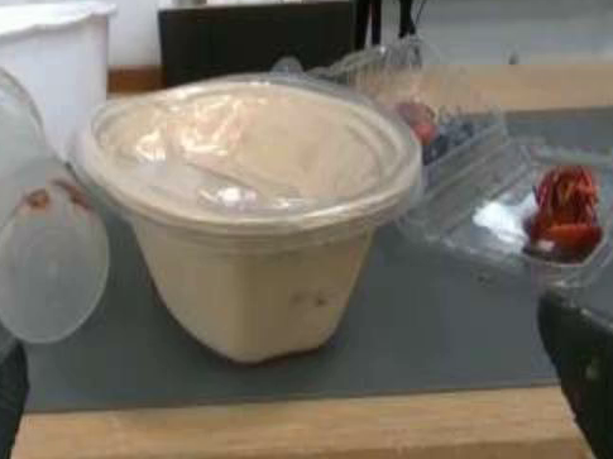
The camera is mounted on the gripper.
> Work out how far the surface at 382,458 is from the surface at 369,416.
about 1.6 centimetres
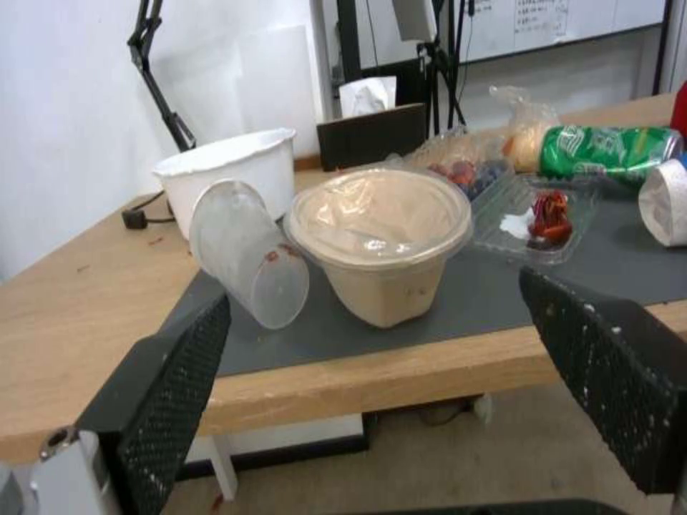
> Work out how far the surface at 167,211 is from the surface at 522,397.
about 122.3 centimetres
